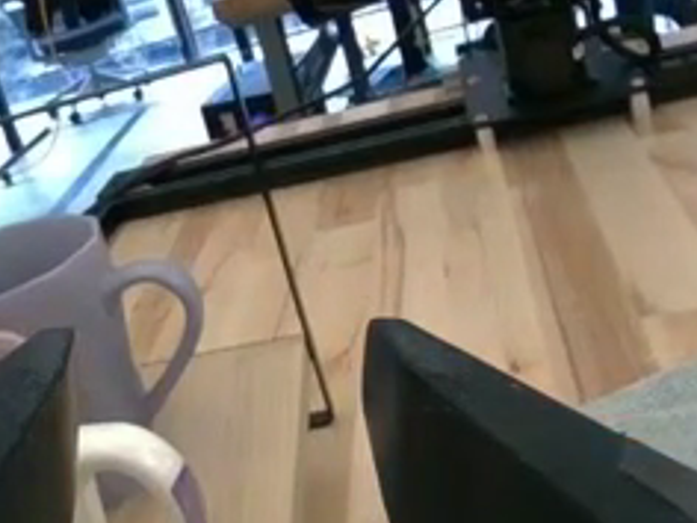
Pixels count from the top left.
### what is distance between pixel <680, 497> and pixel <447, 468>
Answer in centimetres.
2.1 centimetres

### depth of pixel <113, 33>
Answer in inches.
137.1 inches

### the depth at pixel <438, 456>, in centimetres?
9.0 centimetres

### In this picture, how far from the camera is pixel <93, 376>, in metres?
0.337 metres

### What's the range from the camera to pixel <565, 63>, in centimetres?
61.9 centimetres

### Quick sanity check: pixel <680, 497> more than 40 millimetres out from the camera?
yes

